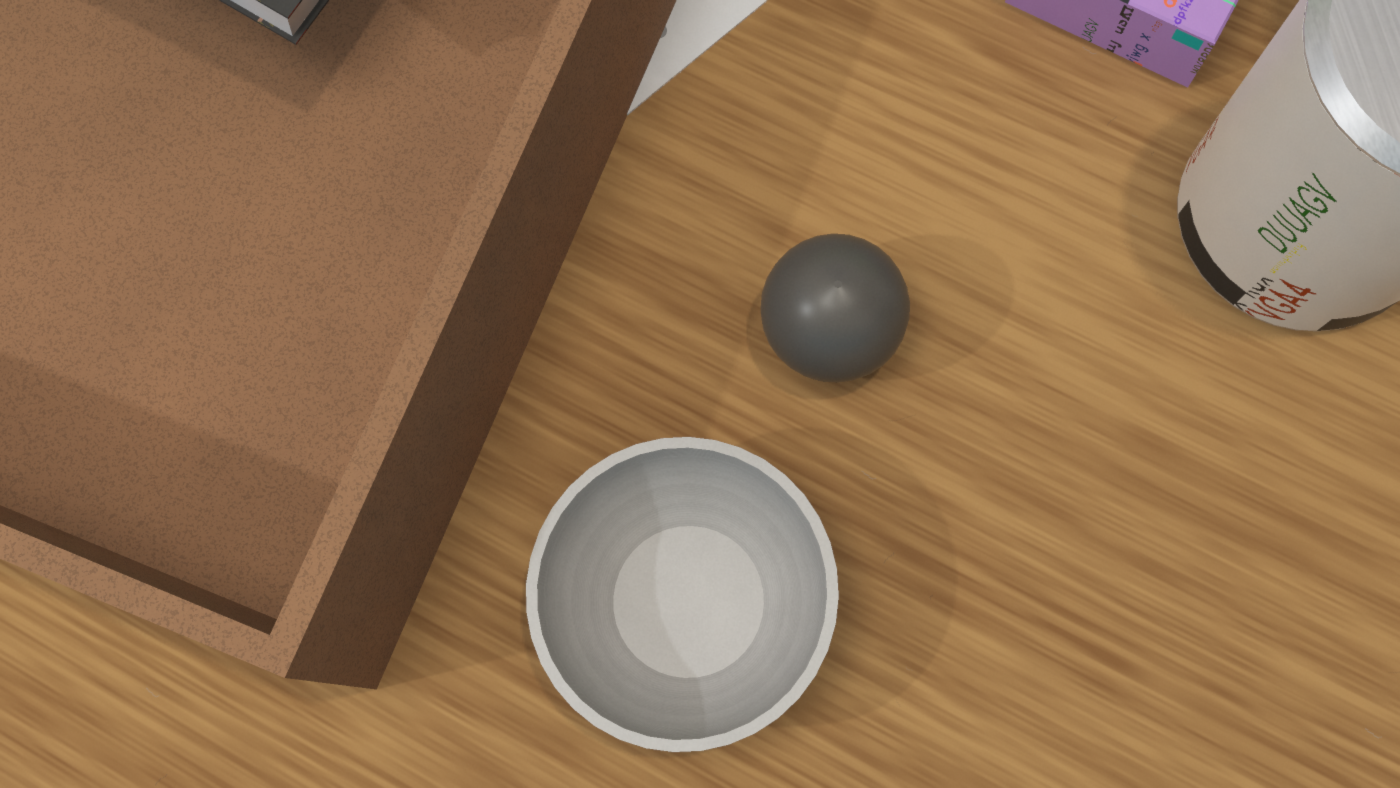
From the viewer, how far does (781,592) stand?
382 millimetres

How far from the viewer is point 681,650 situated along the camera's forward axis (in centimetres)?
38.3

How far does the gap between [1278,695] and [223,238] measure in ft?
1.122

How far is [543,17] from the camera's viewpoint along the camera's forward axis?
437mm

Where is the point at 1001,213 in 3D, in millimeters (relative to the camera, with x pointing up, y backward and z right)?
(56, -415, 93)

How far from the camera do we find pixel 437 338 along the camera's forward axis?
336mm

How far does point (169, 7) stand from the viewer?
446 millimetres

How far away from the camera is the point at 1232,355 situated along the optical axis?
39.9 cm

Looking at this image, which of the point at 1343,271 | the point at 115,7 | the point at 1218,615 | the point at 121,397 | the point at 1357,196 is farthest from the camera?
the point at 115,7

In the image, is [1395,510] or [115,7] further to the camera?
[115,7]

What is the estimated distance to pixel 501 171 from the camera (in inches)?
13.62

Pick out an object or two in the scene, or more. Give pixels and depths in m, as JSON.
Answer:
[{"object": "bowl", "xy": [682, 594], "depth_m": 0.387}]

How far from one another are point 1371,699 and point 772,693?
16.7cm

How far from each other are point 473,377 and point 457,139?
9.5 centimetres

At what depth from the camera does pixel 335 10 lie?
1.450ft

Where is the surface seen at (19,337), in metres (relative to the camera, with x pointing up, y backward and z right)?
(0.018, -0.420, -0.212)

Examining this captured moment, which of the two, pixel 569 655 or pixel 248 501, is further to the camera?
pixel 248 501

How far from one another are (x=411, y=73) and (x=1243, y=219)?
0.842 ft
